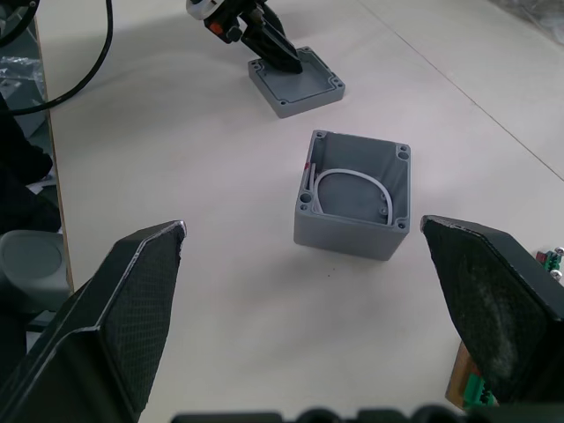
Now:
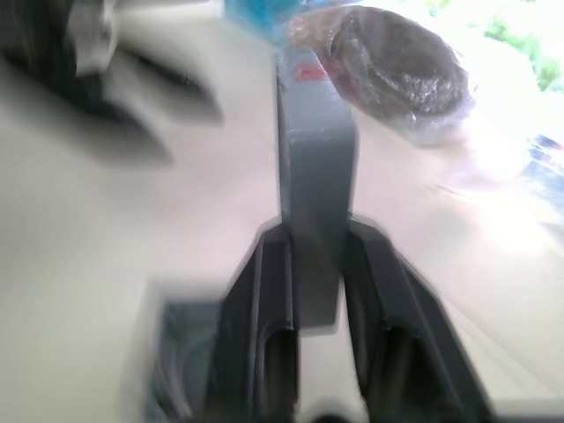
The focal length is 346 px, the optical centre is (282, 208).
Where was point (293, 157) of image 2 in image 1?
moved
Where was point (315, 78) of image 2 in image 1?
out of view
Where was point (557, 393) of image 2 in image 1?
out of view
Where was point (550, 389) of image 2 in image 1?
out of view
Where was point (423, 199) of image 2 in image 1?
out of view
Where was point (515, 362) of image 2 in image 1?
out of view
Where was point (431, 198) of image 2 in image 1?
out of view
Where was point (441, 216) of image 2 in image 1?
out of view
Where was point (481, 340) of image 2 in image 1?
out of view
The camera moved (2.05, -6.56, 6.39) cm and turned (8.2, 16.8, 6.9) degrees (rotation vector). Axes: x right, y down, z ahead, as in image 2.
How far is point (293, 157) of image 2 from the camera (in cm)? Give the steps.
In image 1: it moved, so can't triangulate
Depth ~ 7.3 cm
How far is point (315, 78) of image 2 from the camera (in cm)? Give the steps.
In image 1: out of view, so can't triangulate
Depth ~ 10.5 cm
